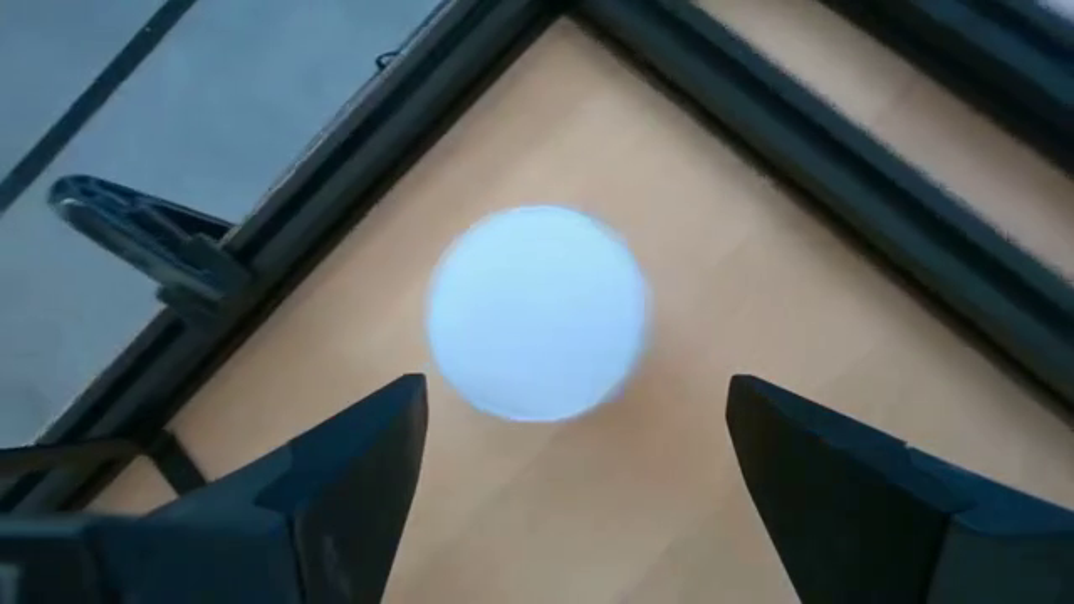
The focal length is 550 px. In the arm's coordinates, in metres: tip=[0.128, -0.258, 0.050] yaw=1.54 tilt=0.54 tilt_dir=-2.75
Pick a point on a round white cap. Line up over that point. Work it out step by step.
Round white cap: at (537, 314)
Spot straight below the gripper: (586, 391)
Gap right in the picture ≈ -0.008 m
Gap up in the picture ≈ 0.016 m
Picture right, in the arm's axes = (cos(yaw), sin(yaw)) = (cos(1.54), sin(1.54)) = (0.031, 1.000)
Picture up, in the arm's axes = (-sin(yaw), cos(yaw)) = (-1.000, 0.031)
Move = gap right × picture right + gap up × picture up = -0.008 × (0.031, 1.000) + 0.016 × (-1.000, 0.031) = (-0.016, -0.008) m
Goal = tip + move = (0.128, -0.258) + (-0.016, -0.008) = (0.112, -0.266) m
Length of the move = √((-0.016)² + (-0.008)²) = 0.018 m
Lined up to begin with (within 0.02 m)? 0.018 < 0.02, so yes
